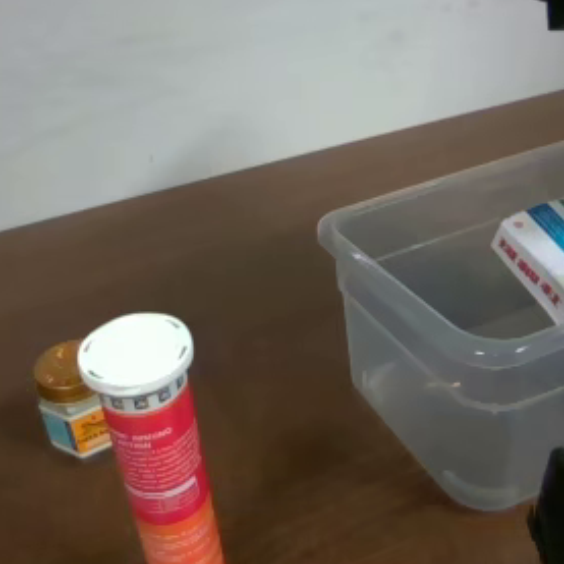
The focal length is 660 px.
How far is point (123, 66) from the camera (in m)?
0.589
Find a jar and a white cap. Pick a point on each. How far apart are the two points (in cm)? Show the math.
Jar: pixel (70, 404), depth ≈ 33.1 cm
White cap: pixel (137, 351), depth ≈ 18.4 cm
Difference in the image plane ≈ 7.2 cm
Depth difference = 33.1 - 18.4 = 14.7 cm
Straight-line distance = sqrt(difference in the image plane^2 + depth difference^2) = sqrt(7.2^2 + 14.7^2) = 16.4 cm
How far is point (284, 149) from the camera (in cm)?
67.3
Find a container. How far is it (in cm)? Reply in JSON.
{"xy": [477, 381], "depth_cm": 24.5}
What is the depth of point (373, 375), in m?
0.328
